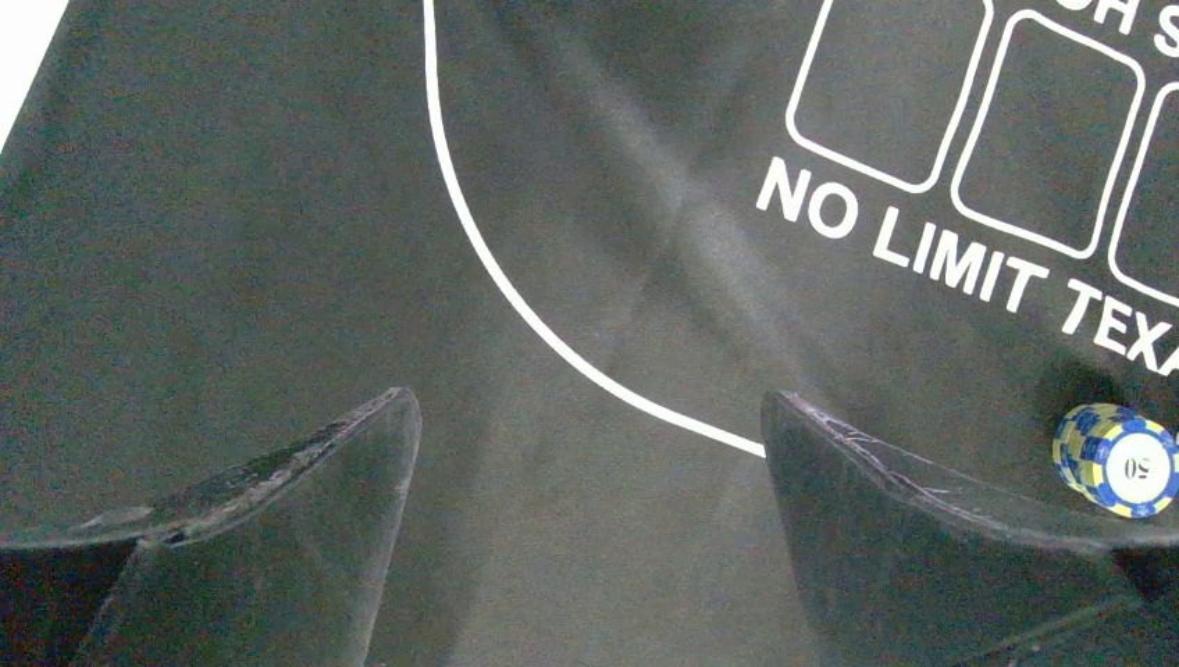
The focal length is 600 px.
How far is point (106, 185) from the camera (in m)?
0.215
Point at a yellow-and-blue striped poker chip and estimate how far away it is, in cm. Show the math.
Pixel: (1115, 452)
Edges: (1095, 501), (1141, 415)
Apparent size = √((1141 - 1095)² + (501 - 415)²) = 98 px
Physical size ≈ 4.0 cm
Distance = focal length · physical size / apparent size = 600 · 4.0 / 98 = 24.5 cm
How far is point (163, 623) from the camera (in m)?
0.063
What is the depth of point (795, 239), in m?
0.244
